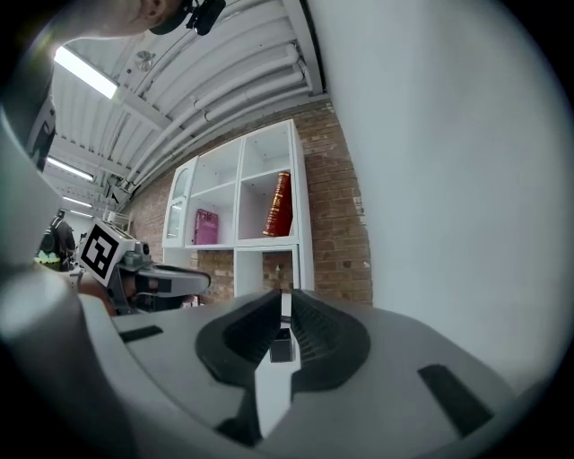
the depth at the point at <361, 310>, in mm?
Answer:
67 millimeters
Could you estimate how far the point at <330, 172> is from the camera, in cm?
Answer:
80 centimeters
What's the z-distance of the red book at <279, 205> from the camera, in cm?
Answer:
52 centimeters
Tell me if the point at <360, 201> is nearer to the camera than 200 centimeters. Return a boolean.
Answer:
true
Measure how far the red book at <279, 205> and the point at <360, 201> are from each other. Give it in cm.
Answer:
50 centimeters
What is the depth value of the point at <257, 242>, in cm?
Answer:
53 centimeters
